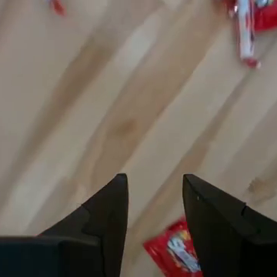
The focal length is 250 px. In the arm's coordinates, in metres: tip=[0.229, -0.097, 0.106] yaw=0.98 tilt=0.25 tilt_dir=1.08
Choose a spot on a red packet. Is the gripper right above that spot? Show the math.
Red packet: pixel (174, 254)
Spot straight below the gripper: (113, 122)
Gap right in the picture ≈ 0.061 m
Gap up in the picture ≈ -0.153 m
Picture right, in the arm's axes = (cos(yaw), sin(yaw)) = (cos(0.98), sin(0.98)) = (0.557, 0.830)
Picture up, in the arm's axes = (-sin(yaw), cos(yaw)) = (-0.830, 0.557)
Move = gap right × picture right + gap up × picture up = 0.061 × (0.557, 0.830) + (-0.153) × (-0.830, 0.557) = (0.161, -0.035) m
New position = tip + move = (0.229, -0.097) + (0.161, -0.035) = (0.390, -0.132) m
Length of the move = √(0.161² + (-0.035)²) = 0.165 m
Lined up (within 0.02 m)? 0.165 ≥ 0.02, so no
